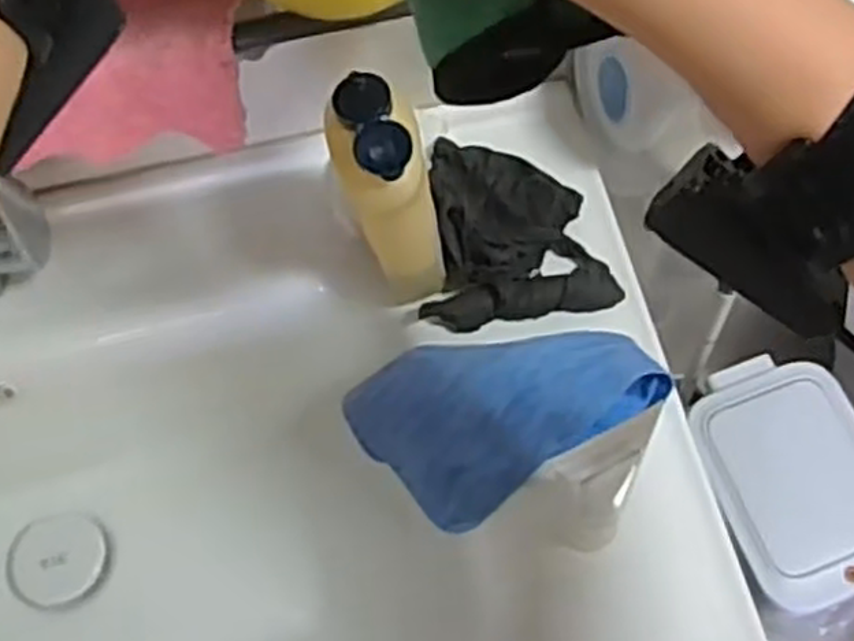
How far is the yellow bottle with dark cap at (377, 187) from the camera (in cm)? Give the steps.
Endpoints: (357, 72), (414, 302)
Physical span ~ 14.8 cm
Apparent span = sqrt((414 - 357)**2 + (302 - 72)**2) = 237 px
Focal length ~ 1000 px
Depth = focal length * physical span / apparent span = 1000 * 14.8 / 237 = 62.4 cm
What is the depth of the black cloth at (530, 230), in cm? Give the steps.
Endpoints: (421, 303), (619, 302)
Physical span ~ 14.1 cm
Apparent span = sqrt((619 - 421)**2 + (303 - 302)**2) = 198 px
Depth = focal length * physical span / apparent span = 1000 * 14.1 / 198 = 71.2 cm
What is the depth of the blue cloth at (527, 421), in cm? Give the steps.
Endpoints: (375, 463), (646, 352)
Physical span ~ 19.1 cm
Apparent span = sqrt((646 - 375)**2 + (463 - 352)**2) = 293 px
Depth = focal length * physical span / apparent span = 1000 * 19.1 / 293 = 65.2 cm
